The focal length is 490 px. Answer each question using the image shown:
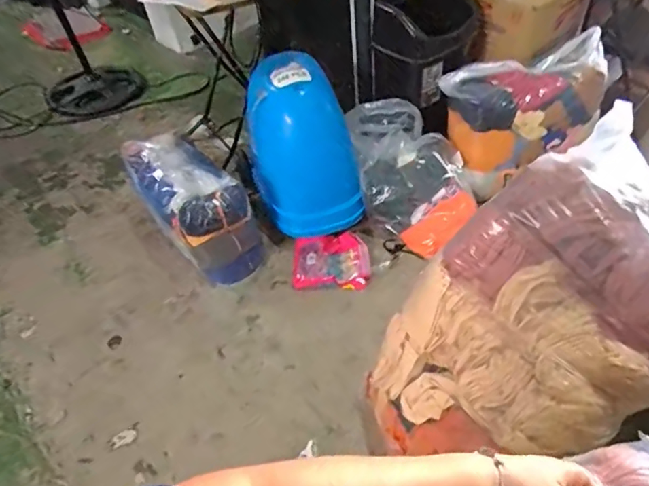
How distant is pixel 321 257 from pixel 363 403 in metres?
0.572

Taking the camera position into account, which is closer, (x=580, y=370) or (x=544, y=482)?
(x=544, y=482)

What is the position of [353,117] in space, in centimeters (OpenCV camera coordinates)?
(11.0, -47.8, 184.8)

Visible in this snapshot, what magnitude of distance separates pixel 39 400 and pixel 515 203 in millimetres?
1579

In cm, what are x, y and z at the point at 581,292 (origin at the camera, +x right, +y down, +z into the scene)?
(47.5, 9.1, 86.5)

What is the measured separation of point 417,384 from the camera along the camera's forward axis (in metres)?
1.101

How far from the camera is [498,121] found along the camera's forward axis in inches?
69.47

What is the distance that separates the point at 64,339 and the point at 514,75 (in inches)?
73.07

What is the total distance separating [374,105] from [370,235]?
19.35 inches

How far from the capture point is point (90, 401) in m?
1.610

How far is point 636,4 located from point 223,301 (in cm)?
223.0

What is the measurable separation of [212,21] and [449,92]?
0.906 metres

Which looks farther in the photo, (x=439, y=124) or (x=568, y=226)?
(x=439, y=124)

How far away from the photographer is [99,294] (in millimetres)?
1921

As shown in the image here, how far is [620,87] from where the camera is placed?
213.4 cm

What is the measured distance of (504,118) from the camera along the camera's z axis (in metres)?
1.754

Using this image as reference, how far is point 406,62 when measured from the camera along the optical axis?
6.394 feet

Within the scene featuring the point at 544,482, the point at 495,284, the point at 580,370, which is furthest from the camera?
the point at 495,284

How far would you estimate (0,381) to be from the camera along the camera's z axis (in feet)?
5.739

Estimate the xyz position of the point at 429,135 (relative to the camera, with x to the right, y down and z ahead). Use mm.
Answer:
(401, -409, 1824)

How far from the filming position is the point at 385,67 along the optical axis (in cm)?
197.8

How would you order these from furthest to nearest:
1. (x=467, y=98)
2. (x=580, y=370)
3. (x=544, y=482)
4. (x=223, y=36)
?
(x=223, y=36)
(x=467, y=98)
(x=580, y=370)
(x=544, y=482)

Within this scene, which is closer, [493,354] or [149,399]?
[493,354]
